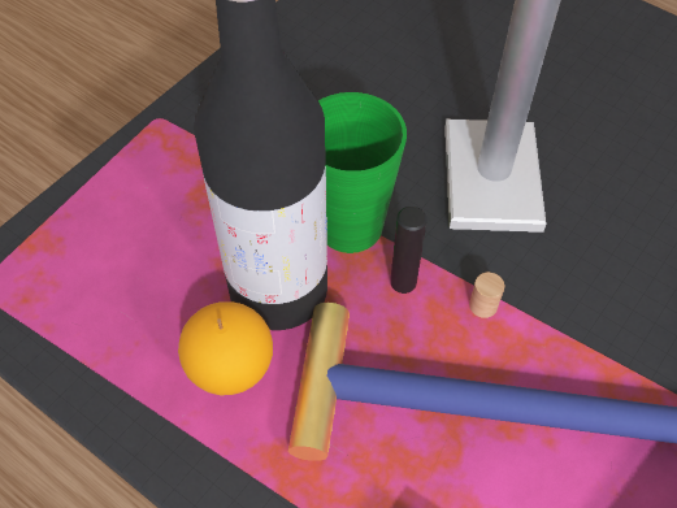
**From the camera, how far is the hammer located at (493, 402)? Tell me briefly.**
0.551 m.

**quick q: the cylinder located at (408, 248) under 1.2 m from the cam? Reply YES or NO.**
YES

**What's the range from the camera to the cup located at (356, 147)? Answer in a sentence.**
It's 0.625 m away.

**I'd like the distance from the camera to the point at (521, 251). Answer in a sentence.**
That's 0.650 m.

